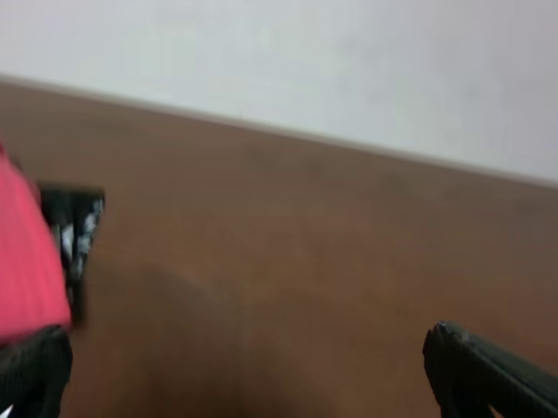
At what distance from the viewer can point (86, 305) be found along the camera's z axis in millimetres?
272

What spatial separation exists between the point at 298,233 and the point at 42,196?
0.247 metres

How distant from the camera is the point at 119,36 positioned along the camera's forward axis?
536 millimetres

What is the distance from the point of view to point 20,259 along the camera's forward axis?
218 millimetres

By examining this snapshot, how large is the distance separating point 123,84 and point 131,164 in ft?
0.687

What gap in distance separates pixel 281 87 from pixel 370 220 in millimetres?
251

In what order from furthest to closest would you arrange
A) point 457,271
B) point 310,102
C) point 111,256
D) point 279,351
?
point 310,102 > point 457,271 > point 111,256 > point 279,351

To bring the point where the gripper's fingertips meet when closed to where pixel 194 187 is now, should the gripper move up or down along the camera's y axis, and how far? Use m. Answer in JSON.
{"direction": "up", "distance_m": 0.059}

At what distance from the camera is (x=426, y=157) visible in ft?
2.039

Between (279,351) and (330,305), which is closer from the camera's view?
(279,351)

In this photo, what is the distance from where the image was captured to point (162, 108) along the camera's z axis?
0.590 metres

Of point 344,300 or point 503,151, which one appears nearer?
point 344,300

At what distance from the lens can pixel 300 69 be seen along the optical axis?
1.808ft

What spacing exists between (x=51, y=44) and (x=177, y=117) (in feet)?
0.725

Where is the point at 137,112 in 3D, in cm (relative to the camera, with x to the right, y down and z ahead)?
(-21.7, -14.9, 56.2)

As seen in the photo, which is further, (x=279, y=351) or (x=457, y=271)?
(x=457, y=271)

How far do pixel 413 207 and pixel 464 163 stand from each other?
19.8 cm

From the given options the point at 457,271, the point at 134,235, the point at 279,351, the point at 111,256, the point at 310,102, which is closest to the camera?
the point at 279,351

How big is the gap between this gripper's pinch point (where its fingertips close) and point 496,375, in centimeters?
5.4

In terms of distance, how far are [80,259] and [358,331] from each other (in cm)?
23.5

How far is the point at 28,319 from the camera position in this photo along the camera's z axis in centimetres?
20.9

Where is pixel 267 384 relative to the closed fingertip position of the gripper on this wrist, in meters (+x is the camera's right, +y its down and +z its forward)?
(0.001, 0.085, 0.160)

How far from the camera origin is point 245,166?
0.492 meters

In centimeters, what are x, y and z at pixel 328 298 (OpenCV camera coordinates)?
(4.2, 7.8, 33.1)

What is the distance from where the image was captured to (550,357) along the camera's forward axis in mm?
332

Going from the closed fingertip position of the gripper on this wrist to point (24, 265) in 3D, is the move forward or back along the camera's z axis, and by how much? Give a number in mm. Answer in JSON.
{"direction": "forward", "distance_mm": 123}

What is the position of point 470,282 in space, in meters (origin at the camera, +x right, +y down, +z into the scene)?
(0.190, 0.074, 0.391)
